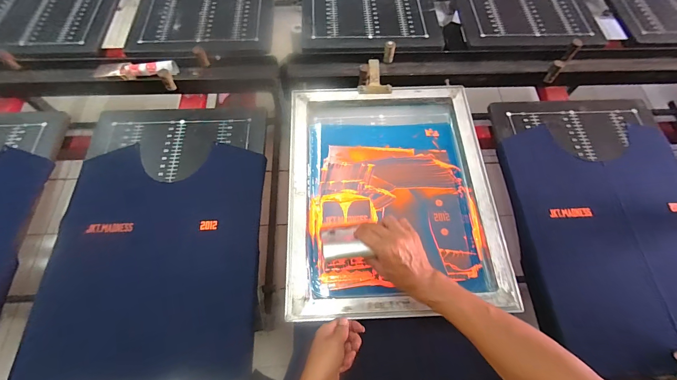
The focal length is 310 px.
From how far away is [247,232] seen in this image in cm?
63.0

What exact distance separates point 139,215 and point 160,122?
0.235 metres

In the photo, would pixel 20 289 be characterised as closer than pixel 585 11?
Yes

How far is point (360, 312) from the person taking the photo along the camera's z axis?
1.760 feet

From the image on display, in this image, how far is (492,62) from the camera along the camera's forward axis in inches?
31.65

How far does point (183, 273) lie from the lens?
0.591 metres

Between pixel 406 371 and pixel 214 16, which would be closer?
pixel 406 371

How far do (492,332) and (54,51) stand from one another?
3.761ft

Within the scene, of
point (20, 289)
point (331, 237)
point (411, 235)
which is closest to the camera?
point (411, 235)

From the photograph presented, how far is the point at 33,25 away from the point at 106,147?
0.487 meters

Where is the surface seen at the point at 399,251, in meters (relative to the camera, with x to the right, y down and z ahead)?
(0.091, 0.091, 0.457)

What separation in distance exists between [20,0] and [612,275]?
1.644 m

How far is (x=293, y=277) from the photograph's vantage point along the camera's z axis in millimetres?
556

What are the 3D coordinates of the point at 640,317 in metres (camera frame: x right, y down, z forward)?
(0.582, 0.246, 0.591)

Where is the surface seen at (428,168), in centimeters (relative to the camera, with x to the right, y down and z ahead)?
(20.1, -4.9, 68.3)

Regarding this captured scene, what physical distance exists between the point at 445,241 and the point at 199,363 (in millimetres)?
512

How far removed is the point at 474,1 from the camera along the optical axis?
35.44 inches

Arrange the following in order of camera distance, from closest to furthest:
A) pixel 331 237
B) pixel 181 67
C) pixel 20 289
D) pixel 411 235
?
pixel 411 235 → pixel 331 237 → pixel 20 289 → pixel 181 67

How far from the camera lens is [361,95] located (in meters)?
0.735

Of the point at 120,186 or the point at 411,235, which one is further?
the point at 120,186

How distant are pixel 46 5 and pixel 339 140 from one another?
0.942m

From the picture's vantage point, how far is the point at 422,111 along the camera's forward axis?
0.738 metres

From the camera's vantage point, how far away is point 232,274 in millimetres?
607
